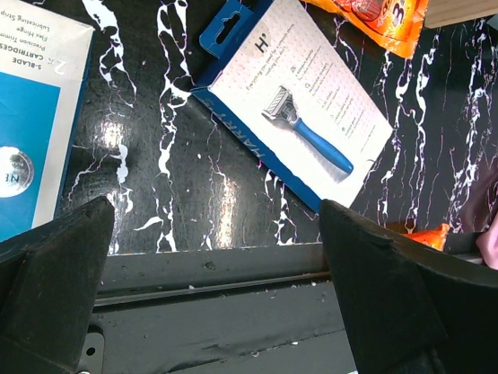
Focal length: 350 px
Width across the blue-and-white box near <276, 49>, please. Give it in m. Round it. 0.12 m.
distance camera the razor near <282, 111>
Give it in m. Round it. 0.29 m.
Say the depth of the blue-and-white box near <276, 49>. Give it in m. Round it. 0.28 m.
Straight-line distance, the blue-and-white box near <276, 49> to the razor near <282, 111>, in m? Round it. 0.05 m.
